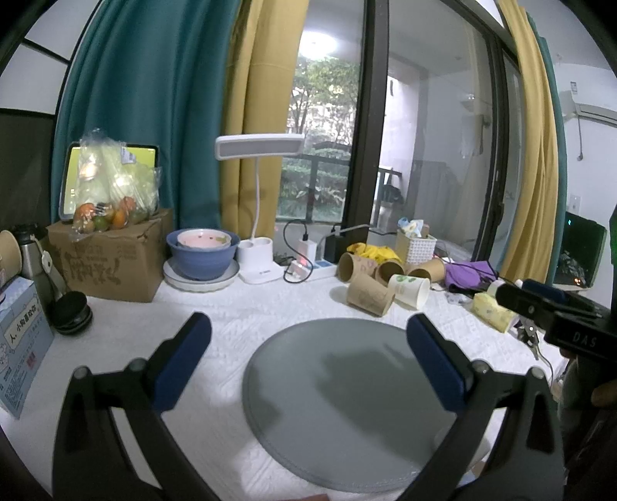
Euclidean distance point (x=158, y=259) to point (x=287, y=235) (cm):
35
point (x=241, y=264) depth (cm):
54
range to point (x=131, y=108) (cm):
37
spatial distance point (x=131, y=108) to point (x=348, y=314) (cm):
69
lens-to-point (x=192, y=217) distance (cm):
53
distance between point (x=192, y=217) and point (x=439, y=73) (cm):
106
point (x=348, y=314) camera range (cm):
45
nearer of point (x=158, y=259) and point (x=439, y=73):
point (x=158, y=259)
